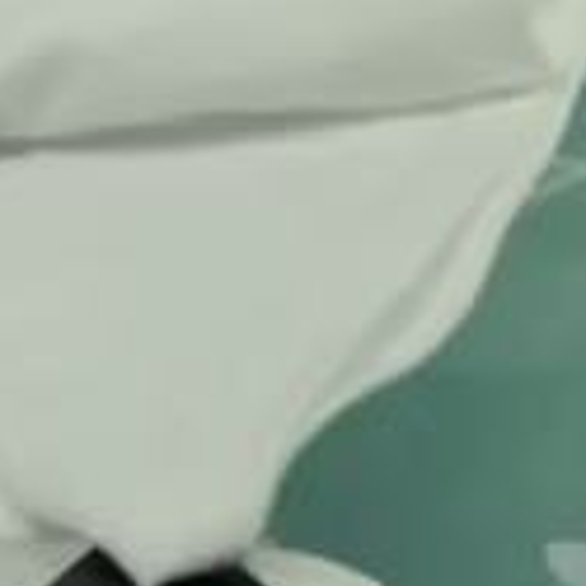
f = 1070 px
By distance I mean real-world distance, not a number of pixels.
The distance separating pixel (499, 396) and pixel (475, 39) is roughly 3 inches.
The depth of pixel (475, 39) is 10 inches.
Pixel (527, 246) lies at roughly 10 inches from the camera.
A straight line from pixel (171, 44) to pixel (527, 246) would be 4 inches long.
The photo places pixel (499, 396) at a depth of 10 inches.
